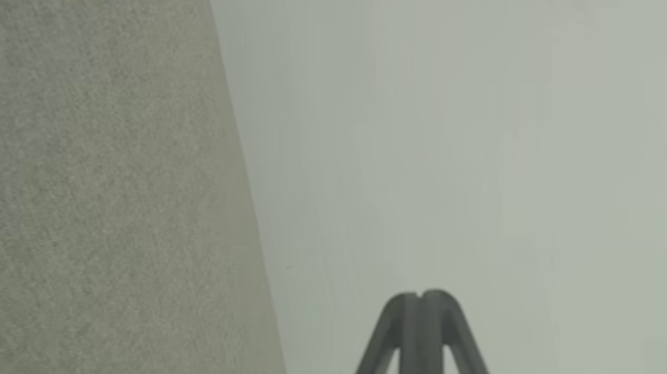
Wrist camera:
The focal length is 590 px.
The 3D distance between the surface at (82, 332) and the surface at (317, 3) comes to 43 cm.
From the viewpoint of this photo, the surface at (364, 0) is 58 cm away.
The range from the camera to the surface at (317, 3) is 59 cm.
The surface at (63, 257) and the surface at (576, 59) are 50 cm apart.
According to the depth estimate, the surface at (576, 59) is 57 cm from the camera.
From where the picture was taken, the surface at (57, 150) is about 23 cm away.
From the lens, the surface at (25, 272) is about 21 cm away.
